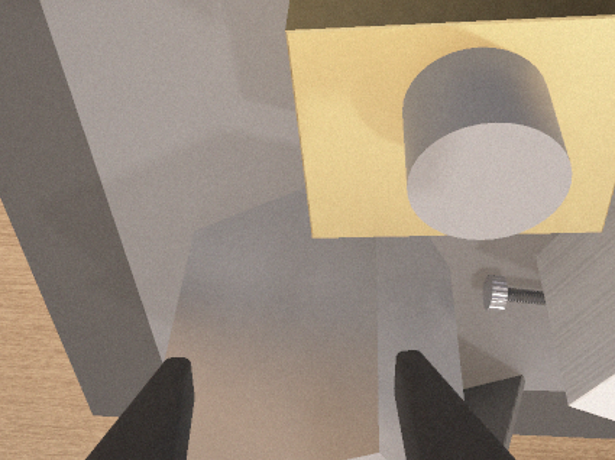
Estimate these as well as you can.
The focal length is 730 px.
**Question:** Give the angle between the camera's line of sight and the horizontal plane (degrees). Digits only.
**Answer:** 43

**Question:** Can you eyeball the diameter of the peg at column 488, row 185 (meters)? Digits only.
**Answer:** 0.034

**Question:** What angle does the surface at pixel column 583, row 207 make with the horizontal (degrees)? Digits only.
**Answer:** 0

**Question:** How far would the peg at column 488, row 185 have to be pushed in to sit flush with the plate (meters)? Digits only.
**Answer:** 0.026

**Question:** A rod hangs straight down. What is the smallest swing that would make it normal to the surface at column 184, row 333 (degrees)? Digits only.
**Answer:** 90

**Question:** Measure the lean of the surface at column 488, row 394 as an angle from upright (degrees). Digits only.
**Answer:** 39

